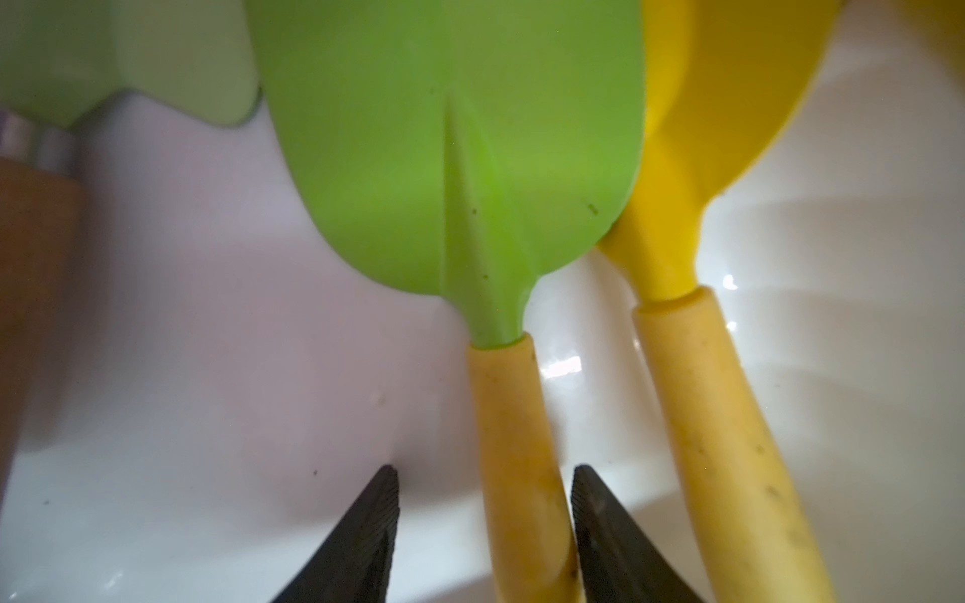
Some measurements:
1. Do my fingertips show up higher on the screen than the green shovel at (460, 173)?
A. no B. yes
A
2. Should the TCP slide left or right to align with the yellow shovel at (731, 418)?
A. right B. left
A
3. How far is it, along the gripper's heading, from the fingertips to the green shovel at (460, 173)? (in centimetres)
0.8 cm
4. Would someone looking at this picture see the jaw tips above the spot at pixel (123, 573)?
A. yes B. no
A
